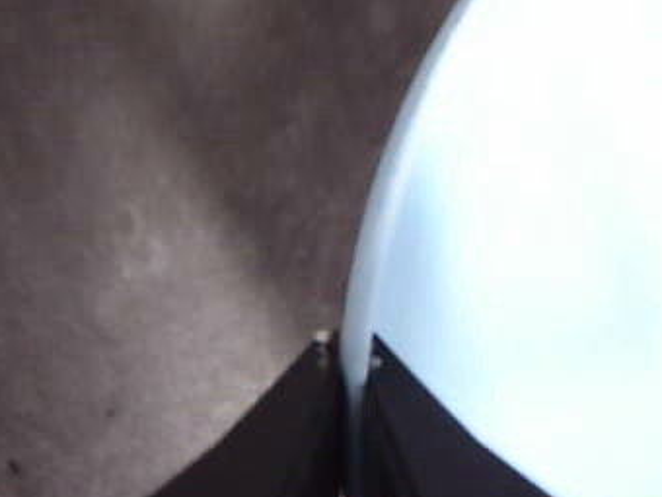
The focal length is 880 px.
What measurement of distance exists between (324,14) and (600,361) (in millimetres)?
153

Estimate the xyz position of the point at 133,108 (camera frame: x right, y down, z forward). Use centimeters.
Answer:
(-6.1, -4.3, 27.1)

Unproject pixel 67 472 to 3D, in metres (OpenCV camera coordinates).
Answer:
(-0.075, 0.063, 0.259)

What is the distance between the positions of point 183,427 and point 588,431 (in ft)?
0.420

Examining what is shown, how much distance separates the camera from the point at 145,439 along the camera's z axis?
0.864ft

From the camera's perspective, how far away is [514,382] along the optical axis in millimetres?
170

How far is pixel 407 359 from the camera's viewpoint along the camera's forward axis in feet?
0.501

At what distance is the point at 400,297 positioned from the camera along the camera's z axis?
150 millimetres

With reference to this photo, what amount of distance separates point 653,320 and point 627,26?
62 millimetres

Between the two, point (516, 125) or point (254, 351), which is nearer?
point (516, 125)

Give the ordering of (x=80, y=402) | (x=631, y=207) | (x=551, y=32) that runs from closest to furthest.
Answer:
(x=551, y=32)
(x=631, y=207)
(x=80, y=402)

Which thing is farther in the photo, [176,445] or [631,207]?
[176,445]

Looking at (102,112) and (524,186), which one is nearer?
(524,186)

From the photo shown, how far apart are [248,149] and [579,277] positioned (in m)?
0.130

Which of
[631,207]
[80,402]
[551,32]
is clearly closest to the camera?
[551,32]

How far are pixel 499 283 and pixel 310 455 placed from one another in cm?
7.5

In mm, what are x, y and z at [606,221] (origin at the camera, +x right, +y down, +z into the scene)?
(55, -5, 176)

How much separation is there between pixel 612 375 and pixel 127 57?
173mm

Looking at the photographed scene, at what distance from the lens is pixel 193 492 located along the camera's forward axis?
88 millimetres

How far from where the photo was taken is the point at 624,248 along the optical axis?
7.07 inches

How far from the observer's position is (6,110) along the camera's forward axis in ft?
0.871

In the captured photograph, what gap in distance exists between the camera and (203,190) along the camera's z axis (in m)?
0.271

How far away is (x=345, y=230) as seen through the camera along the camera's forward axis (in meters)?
0.276
